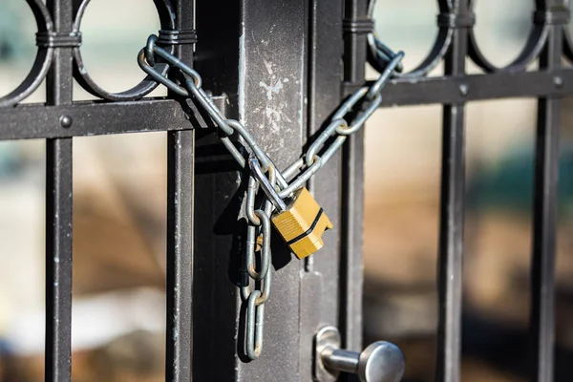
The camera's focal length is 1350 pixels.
(1) Estimate the distance between the camera and the yellow padlock seen at (295, 216). Answer in cm.
Solution: ~84.2 centimeters
